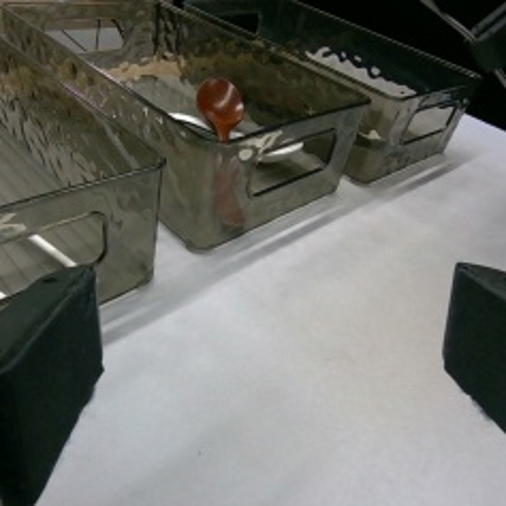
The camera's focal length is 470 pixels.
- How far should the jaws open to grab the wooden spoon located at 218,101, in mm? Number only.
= 34
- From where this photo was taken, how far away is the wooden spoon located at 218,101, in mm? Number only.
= 383
